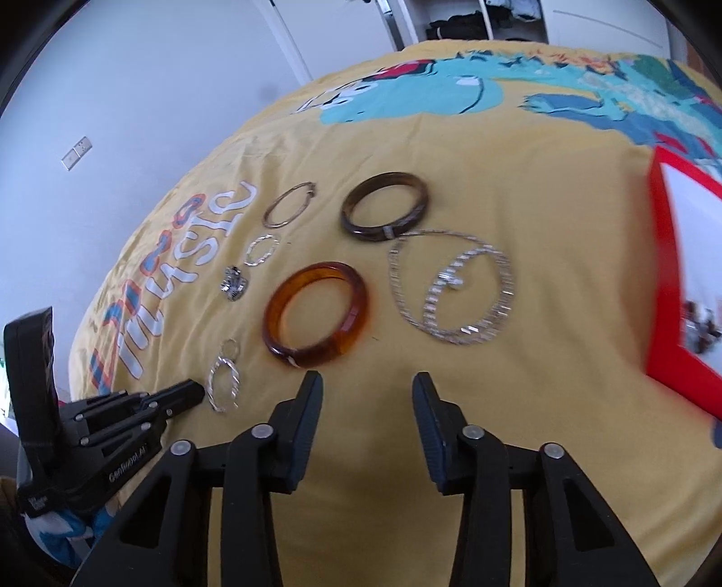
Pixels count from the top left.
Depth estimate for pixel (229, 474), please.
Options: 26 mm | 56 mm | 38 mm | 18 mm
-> 56 mm
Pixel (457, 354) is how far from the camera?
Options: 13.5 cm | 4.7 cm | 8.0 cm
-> 13.5 cm
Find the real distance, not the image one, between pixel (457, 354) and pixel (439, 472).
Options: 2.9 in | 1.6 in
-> 2.9 in
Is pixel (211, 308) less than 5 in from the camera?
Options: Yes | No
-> No
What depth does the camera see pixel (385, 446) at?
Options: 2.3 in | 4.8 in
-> 4.8 in
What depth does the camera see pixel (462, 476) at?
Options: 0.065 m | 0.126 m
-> 0.065 m
